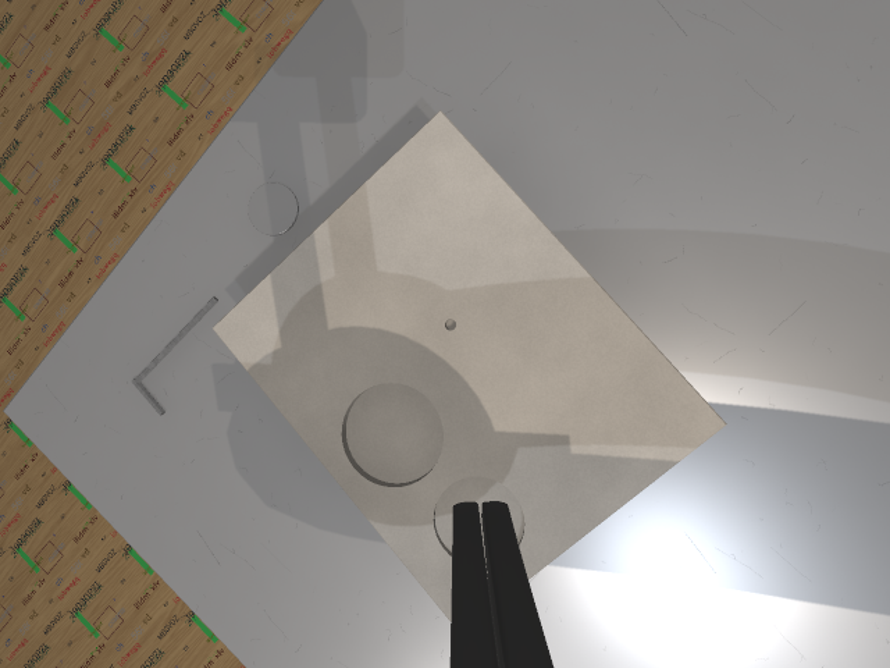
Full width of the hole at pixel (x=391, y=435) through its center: 1.5 inches
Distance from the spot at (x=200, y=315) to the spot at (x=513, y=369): 6.2 inches
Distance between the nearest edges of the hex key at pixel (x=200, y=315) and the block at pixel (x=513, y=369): 1.1 inches
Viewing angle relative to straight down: 8°
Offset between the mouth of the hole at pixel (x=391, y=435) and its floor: 0.2 inches
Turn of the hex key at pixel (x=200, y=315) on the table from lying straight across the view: 44°
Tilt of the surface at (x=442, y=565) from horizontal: 0°
